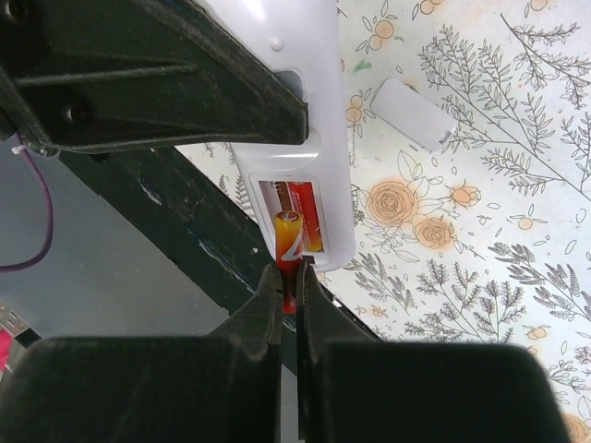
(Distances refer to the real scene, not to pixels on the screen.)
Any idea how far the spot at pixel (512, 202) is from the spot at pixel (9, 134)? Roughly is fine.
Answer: about 289 millimetres
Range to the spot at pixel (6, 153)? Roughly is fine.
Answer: about 454 millimetres
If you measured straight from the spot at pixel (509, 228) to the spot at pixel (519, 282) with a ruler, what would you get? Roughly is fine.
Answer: about 48 millimetres
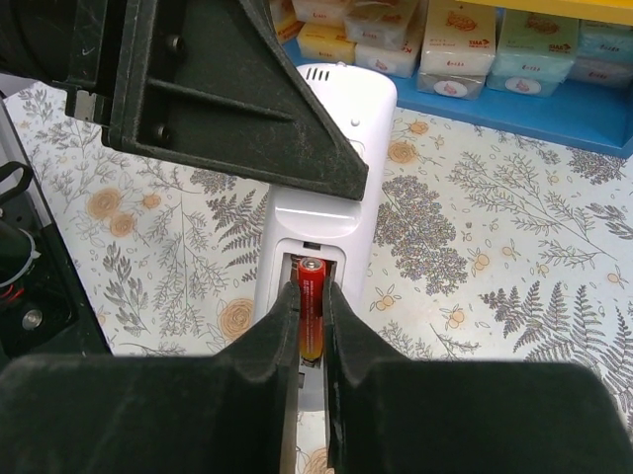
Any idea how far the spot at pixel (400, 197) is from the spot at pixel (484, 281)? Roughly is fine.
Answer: about 114 millimetres
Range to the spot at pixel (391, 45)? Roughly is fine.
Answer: about 418 millimetres
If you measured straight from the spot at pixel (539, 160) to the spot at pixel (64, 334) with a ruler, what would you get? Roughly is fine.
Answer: about 500 millimetres
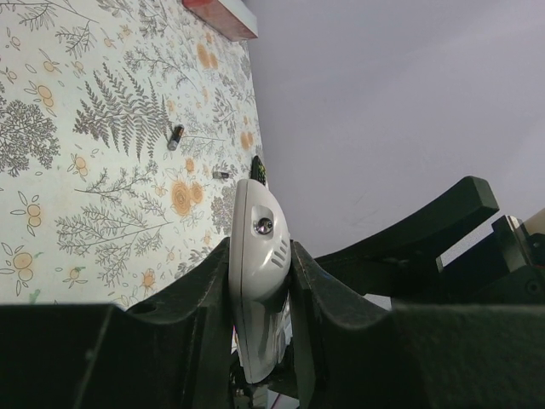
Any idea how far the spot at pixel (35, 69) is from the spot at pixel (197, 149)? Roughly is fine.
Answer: about 240 millimetres
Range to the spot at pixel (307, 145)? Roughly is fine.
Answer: about 795 millimetres
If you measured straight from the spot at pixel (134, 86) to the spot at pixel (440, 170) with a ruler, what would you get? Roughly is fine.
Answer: about 623 millimetres
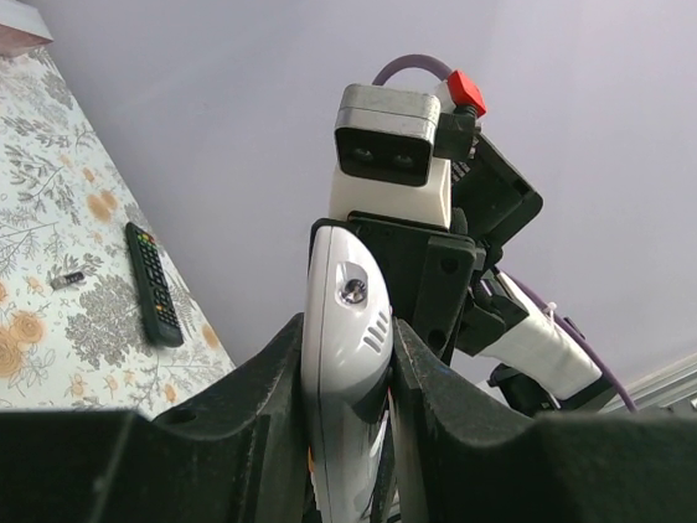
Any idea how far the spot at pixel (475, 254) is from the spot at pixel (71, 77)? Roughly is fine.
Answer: about 777 millimetres
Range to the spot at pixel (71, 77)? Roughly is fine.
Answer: about 752 millimetres
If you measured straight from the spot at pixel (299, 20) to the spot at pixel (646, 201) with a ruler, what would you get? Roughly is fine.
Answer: about 603 millimetres
